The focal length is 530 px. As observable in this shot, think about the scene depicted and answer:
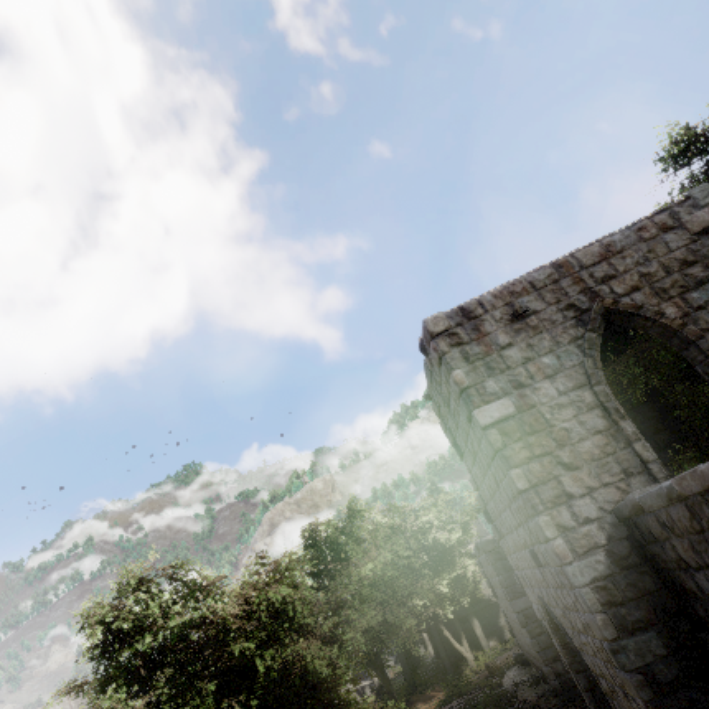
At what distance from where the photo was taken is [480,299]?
10994 millimetres

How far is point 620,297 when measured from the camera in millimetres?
10613

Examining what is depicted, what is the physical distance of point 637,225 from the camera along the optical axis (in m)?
11.2

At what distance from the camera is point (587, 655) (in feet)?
34.0

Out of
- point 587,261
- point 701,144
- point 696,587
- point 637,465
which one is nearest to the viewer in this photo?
point 696,587

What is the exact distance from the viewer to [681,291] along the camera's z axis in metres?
10.5

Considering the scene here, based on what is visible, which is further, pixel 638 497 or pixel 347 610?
pixel 347 610

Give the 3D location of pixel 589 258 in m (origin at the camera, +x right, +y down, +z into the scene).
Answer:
(4.45, -1.81, 11.04)

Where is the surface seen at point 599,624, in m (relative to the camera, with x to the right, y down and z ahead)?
(3.70, 4.20, 8.43)

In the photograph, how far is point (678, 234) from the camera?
11.0 meters

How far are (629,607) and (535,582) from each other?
12.8ft

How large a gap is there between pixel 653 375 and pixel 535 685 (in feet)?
43.0

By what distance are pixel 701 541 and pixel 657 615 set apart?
229 centimetres

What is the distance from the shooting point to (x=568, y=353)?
1030 cm

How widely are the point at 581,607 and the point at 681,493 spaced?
11.5 feet

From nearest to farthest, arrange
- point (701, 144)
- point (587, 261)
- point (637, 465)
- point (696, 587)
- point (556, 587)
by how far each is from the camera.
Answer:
point (696, 587) < point (637, 465) < point (556, 587) < point (587, 261) < point (701, 144)

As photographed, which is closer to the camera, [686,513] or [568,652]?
[686,513]

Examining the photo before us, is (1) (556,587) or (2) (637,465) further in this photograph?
(1) (556,587)

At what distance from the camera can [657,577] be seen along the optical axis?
28.3 feet

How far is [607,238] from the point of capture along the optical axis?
36.6ft

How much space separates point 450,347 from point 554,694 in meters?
13.9

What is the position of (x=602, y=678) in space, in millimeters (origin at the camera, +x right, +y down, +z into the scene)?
(4497, 6032, 10038)

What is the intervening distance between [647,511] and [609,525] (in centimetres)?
125
